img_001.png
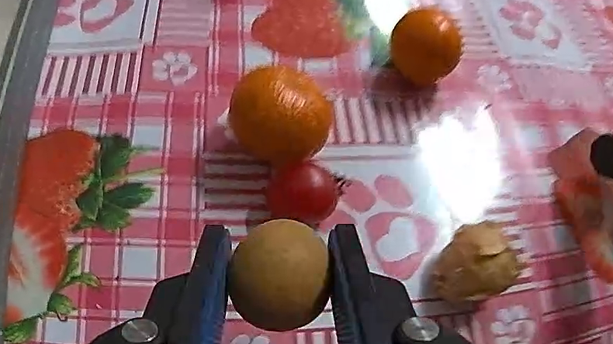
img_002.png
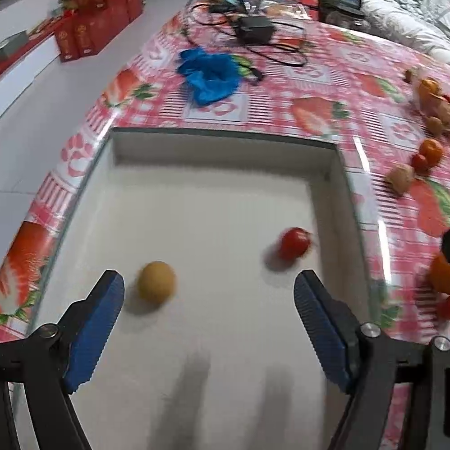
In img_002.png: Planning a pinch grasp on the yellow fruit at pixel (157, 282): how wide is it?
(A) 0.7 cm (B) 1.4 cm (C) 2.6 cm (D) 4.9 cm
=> C
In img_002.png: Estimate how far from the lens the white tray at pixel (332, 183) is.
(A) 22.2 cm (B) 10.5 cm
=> A
